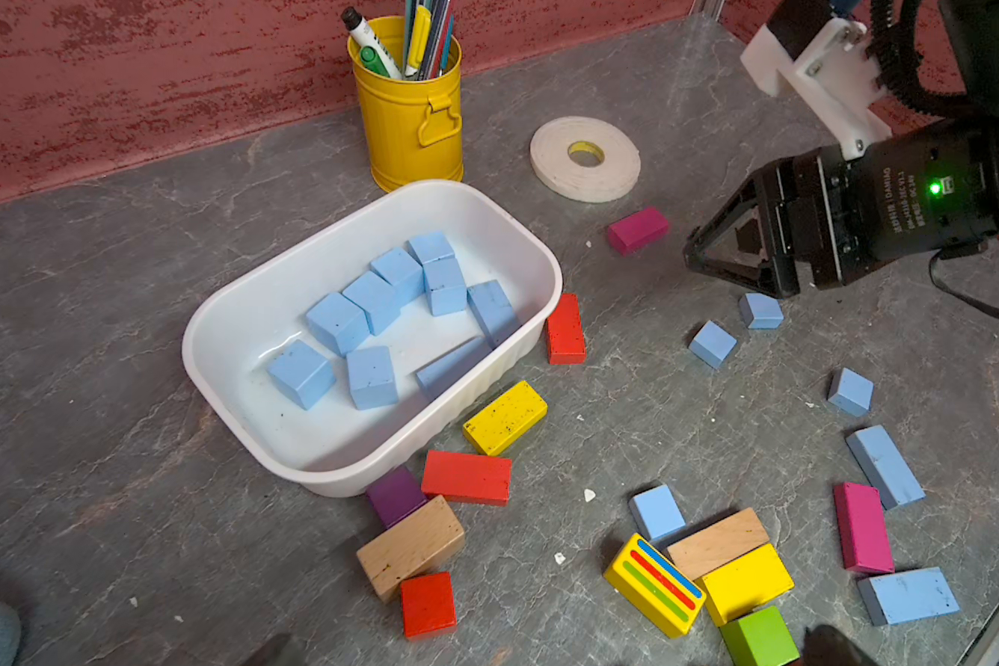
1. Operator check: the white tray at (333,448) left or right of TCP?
left
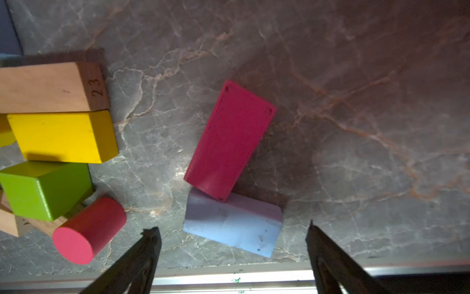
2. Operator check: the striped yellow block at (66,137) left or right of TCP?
left
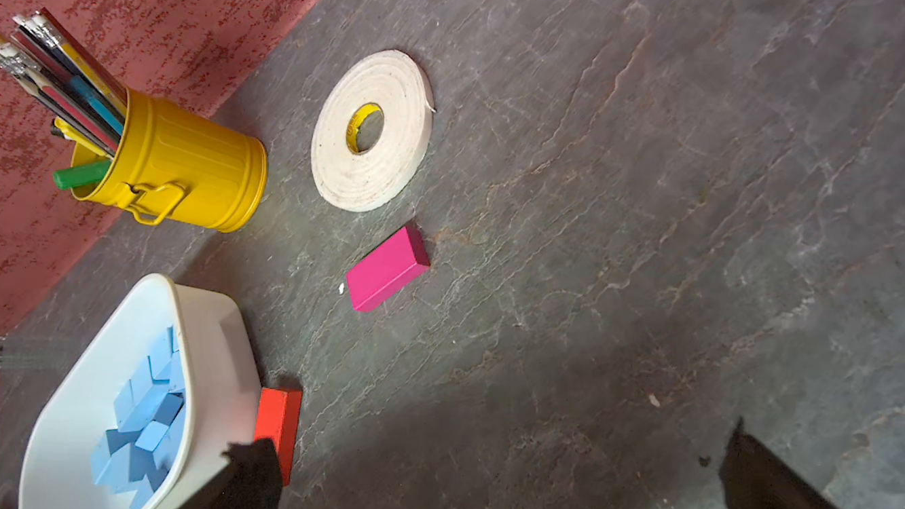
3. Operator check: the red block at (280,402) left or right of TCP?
left
